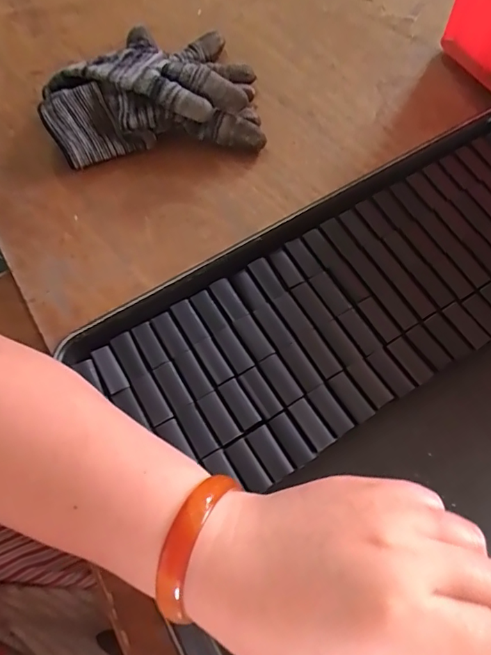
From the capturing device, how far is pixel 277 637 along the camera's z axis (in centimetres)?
17.3

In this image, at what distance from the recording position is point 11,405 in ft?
0.770

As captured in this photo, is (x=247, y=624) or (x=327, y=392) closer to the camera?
(x=247, y=624)

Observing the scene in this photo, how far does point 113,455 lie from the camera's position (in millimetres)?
221

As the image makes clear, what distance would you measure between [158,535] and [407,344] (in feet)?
0.624

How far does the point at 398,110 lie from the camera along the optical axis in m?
0.401

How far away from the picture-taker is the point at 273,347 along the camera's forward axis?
0.306m

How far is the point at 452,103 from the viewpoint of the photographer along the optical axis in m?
0.403

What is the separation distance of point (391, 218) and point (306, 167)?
0.277 ft

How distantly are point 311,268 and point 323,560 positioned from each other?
7.71 inches

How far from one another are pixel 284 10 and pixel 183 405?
14.88 inches

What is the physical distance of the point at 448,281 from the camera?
0.318 m

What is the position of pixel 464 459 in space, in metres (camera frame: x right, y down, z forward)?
(0.132, 0.079, 0.290)

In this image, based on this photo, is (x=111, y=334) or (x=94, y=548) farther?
(x=111, y=334)

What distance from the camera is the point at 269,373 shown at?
30.0cm

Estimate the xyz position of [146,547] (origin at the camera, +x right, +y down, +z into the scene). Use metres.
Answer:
(-0.040, 0.089, 0.195)

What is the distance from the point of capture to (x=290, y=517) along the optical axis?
0.646ft

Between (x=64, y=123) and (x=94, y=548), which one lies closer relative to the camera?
(x=94, y=548)

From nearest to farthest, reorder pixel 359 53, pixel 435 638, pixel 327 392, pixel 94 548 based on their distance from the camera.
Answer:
pixel 435 638, pixel 94 548, pixel 327 392, pixel 359 53

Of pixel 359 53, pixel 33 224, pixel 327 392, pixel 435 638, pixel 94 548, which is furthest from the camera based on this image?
pixel 359 53

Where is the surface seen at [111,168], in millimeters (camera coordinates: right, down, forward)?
(-106, -126, 383)

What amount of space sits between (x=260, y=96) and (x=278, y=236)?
148 millimetres

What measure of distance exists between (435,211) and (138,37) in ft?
0.927
